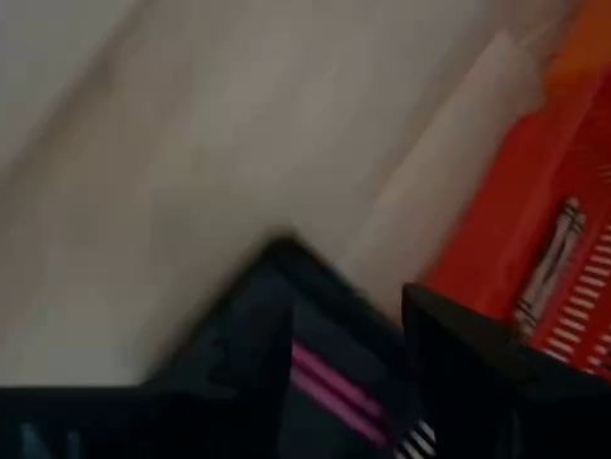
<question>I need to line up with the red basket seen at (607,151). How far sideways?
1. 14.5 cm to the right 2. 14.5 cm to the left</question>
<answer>1</answer>
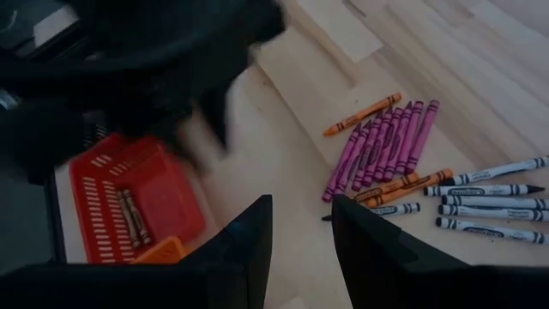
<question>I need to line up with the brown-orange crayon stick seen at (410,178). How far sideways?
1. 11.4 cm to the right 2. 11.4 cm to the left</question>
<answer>1</answer>
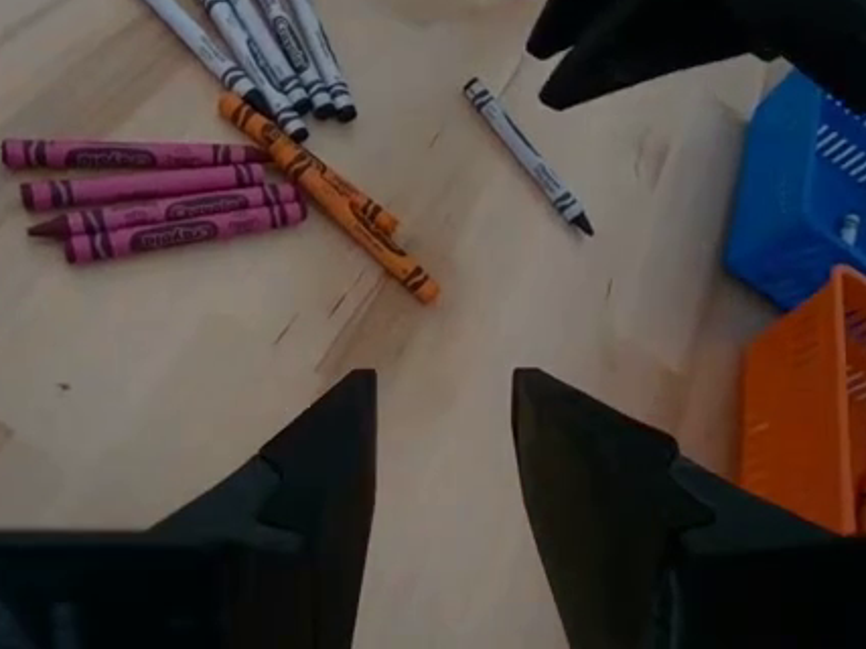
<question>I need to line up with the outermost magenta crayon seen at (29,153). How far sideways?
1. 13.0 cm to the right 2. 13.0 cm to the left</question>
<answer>2</answer>
